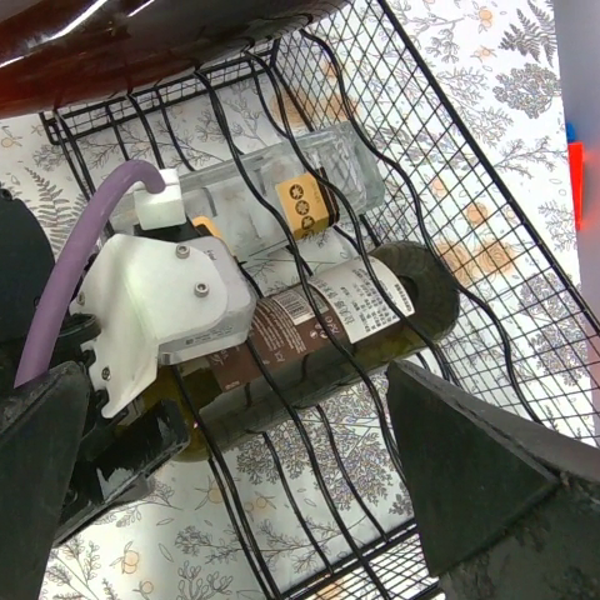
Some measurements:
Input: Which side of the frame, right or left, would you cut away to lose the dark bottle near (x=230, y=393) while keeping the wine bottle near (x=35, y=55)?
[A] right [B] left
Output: A
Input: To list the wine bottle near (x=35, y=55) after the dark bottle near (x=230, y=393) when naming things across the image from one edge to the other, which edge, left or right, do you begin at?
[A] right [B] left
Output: A
